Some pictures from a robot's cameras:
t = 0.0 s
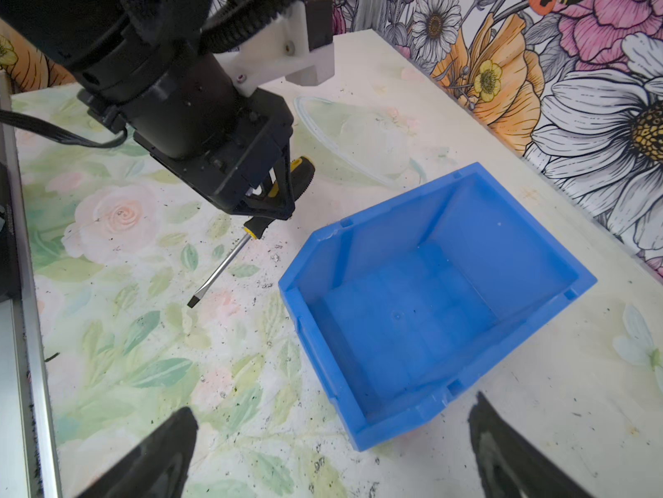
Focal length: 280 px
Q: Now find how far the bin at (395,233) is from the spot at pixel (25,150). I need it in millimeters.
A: roughly 516 millimeters
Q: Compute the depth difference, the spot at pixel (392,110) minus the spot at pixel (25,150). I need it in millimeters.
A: Depth difference is 139 millimeters.
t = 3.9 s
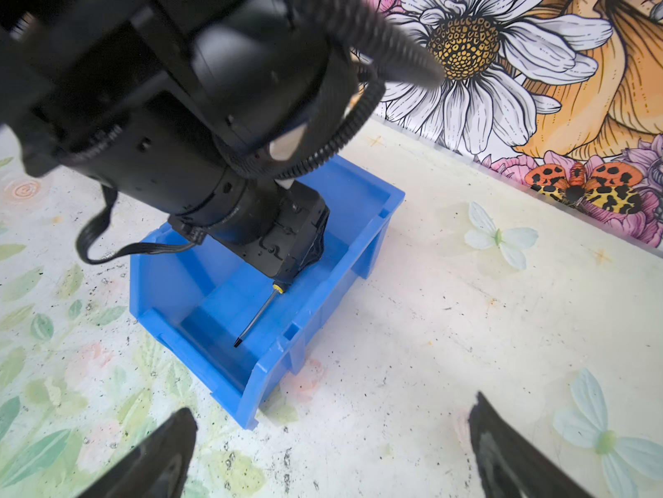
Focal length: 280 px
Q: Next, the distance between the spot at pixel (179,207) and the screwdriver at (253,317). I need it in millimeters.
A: About 203 millimeters, straight-line.
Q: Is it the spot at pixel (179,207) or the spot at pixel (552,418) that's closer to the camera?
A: It's the spot at pixel (179,207).
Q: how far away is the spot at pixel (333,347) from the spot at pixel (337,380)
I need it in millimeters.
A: Close to 32 millimeters.
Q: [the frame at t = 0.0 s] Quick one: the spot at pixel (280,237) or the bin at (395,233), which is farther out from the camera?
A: It would be the spot at pixel (280,237).
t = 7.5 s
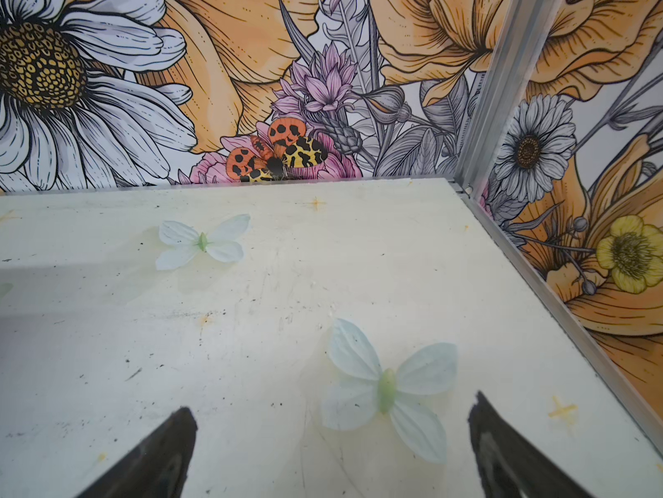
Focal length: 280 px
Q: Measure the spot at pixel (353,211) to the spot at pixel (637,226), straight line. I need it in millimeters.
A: That's roughly 273 millimeters.
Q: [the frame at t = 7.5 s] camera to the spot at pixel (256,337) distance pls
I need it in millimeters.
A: It's roughly 230 millimeters from the lens.
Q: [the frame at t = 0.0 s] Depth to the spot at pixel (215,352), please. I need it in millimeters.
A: Estimated at 284 millimeters.
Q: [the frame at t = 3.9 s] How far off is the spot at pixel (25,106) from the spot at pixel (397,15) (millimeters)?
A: About 516 millimeters, straight-line.
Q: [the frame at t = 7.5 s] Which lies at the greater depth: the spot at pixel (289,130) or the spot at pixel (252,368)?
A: Probably the spot at pixel (289,130).
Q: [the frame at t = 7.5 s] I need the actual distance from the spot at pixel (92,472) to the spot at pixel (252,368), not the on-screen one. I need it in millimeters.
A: It comes to 105 millimeters.
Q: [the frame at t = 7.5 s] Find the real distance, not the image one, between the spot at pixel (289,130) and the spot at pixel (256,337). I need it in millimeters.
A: I get 289 millimeters.
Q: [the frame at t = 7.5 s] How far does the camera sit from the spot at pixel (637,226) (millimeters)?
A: Close to 249 millimeters.
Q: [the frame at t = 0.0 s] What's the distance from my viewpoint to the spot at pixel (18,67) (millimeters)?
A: About 473 millimeters.
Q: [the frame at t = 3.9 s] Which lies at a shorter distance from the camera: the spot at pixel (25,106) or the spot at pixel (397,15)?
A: The spot at pixel (25,106), it seems.
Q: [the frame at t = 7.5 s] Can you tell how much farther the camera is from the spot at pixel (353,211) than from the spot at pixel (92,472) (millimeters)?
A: It's 202 millimeters farther away.
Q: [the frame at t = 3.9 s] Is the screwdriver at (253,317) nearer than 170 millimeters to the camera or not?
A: Nope
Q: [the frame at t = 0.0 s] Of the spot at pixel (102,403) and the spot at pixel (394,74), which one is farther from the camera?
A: I think the spot at pixel (394,74).
